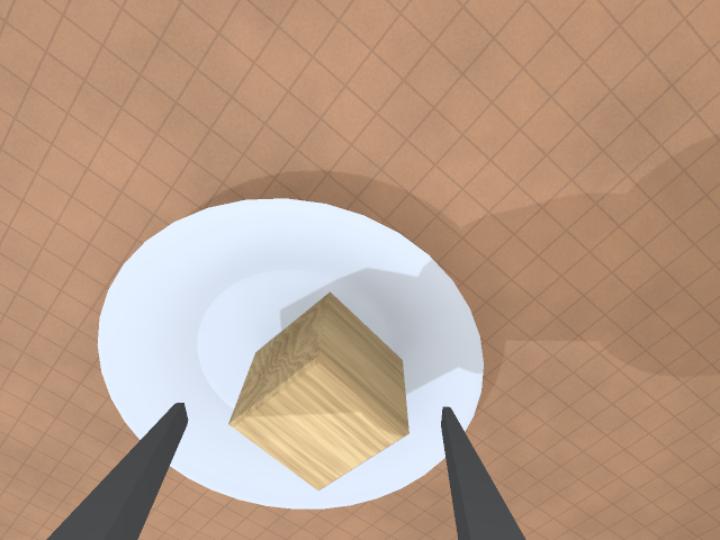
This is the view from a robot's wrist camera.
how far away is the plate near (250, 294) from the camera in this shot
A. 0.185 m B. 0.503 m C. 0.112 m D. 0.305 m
A
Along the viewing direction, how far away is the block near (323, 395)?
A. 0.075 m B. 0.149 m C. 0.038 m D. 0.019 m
B
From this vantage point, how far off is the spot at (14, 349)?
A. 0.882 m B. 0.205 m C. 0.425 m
B
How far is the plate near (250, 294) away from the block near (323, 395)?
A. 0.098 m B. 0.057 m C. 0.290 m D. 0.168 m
B
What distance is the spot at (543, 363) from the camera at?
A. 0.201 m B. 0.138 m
A
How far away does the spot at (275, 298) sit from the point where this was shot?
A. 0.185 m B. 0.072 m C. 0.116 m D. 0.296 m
A
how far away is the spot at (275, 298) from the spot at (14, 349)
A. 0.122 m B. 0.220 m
A
